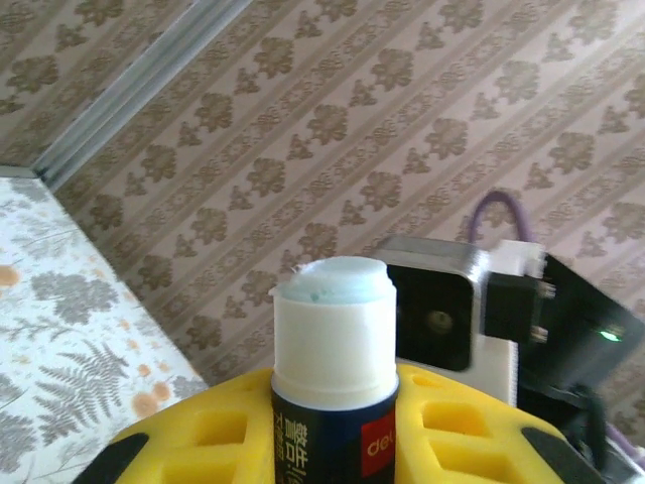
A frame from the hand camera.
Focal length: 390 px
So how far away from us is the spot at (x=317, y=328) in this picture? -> 66 mm
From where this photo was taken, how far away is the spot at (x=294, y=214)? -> 673 mm
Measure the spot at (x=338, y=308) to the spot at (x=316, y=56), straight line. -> 653 mm
